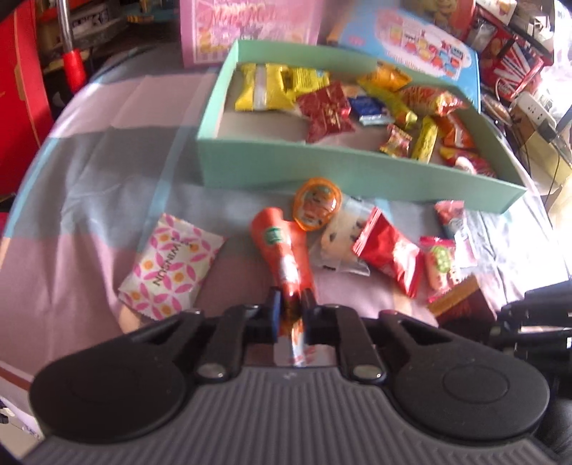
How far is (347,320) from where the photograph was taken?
0.089 meters

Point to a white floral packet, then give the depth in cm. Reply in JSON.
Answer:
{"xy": [172, 265], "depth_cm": 18.0}

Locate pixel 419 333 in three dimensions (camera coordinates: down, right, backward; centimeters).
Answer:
(3.5, 4.5, -7.9)

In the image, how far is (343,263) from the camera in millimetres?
199

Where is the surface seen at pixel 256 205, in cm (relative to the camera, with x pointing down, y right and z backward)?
(-2.2, -2.7, -22.7)

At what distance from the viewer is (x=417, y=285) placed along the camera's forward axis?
8.06 inches

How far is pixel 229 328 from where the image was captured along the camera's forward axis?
0.266 feet

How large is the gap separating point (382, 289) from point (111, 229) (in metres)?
0.235

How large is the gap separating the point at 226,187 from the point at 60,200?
17.8 cm

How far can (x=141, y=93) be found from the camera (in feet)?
0.981

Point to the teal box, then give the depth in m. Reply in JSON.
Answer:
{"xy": [286, 161], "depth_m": 0.206}

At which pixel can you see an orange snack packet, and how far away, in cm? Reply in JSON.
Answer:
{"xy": [282, 247], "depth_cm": 15.8}

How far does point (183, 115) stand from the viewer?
280 millimetres

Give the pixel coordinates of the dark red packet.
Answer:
[461,300]

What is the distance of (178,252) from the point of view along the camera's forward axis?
0.187 meters

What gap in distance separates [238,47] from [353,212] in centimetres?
29.3

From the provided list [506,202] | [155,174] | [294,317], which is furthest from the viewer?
[506,202]

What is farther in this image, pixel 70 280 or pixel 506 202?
pixel 506 202

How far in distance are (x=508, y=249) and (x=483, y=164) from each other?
4.77 inches

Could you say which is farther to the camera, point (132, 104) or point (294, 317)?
point (132, 104)

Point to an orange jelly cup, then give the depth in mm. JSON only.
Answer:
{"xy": [316, 206], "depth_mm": 216}

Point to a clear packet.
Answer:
[343, 236]

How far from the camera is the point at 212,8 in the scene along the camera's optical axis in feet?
0.877
